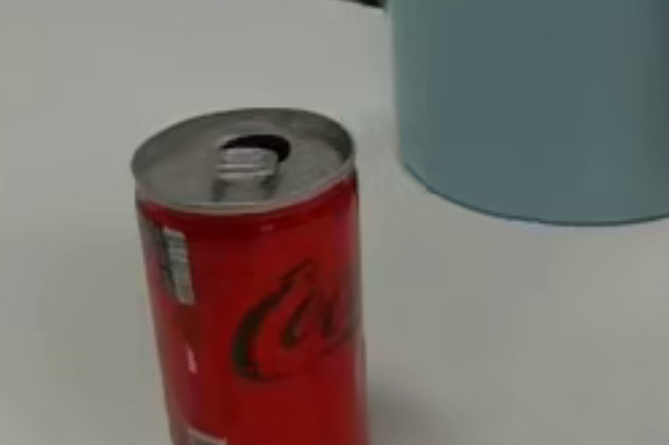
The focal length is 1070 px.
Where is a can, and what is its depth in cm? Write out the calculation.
Pixel: (257, 327)
Edge pixels: (157, 340), (361, 319)
Apparent size = sqrt((361 - 157)^2 + (340 - 319)^2) = 205 px
Real size: about 4.9 cm
Depth = focal length * real size / apparent size = 1070 * 4.9 / 205 = 25.6 cm
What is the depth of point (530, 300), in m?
0.36
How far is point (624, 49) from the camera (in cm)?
37.3
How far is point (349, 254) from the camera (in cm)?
24.6
